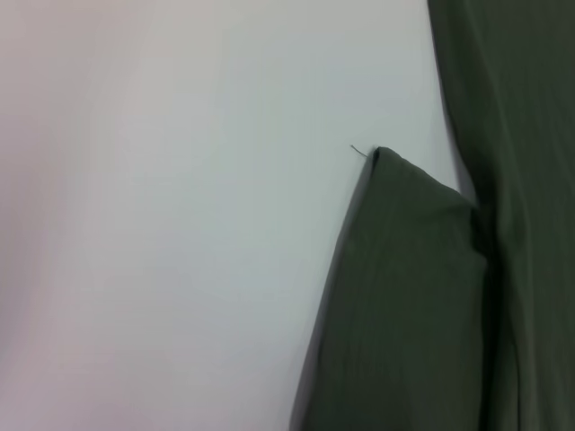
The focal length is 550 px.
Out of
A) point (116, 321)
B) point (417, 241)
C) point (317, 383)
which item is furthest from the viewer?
point (417, 241)

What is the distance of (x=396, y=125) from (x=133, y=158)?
14.7 centimetres

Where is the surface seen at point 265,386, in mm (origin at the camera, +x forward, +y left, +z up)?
(193, 6, -59)

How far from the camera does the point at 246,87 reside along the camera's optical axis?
9.28 inches

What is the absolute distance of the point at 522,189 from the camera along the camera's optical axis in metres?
0.321

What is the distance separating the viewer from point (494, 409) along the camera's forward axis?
0.827 ft

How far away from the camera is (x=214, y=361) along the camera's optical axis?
0.186 m

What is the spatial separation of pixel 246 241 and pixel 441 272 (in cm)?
10.8

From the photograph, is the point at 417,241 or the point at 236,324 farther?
the point at 417,241

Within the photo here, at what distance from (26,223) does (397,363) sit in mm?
153

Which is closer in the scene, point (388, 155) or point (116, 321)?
point (116, 321)

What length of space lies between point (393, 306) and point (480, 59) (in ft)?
0.630

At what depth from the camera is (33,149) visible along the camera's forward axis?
175 mm

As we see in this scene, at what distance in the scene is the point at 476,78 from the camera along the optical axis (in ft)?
1.103

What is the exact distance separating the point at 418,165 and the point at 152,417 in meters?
0.183

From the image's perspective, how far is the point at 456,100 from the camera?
321mm

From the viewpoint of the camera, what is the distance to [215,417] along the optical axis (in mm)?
180

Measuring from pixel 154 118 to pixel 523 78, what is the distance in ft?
0.925

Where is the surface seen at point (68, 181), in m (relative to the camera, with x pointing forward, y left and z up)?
(0.178, 0.069, 0.012)

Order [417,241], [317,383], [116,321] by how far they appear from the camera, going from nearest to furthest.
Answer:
[116,321]
[317,383]
[417,241]

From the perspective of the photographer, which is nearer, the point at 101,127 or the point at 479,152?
the point at 101,127

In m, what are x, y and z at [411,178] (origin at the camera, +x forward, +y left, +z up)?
(0.274, -0.065, 0.020)

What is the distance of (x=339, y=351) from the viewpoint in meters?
0.216
